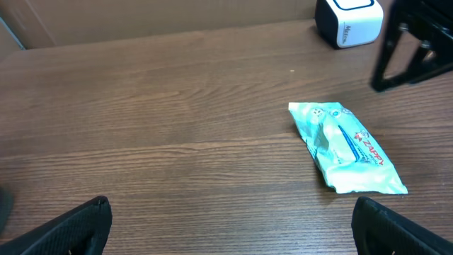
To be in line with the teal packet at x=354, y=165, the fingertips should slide 131 millimeters right.
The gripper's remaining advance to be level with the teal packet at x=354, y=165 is 122 millimeters.
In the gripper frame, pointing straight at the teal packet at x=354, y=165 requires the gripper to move down.
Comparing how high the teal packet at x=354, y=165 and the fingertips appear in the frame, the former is higher.
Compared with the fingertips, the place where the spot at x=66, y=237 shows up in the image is lower.
